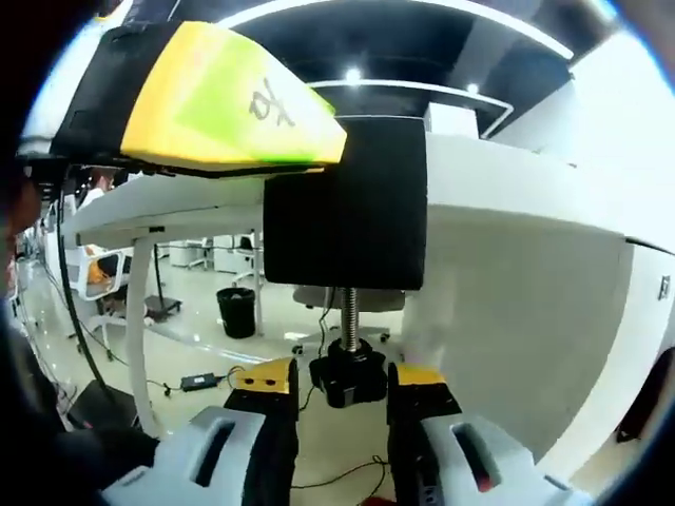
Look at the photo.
What's the depth to the surface at (250, 406)? Answer: 2.4 inches
For this image, determine the depth of the surface at (366, 417). Answer: 27.4 inches
Estimate how far the surface at (366, 417) lies from the surface at (250, 406) in the physical scene. Answer: 34.5 inches
From this vantage point, how far off is the surface at (252, 193)? Answer: 2.7 inches
Find the depth of the surface at (249, 377). Answer: 3.1 inches
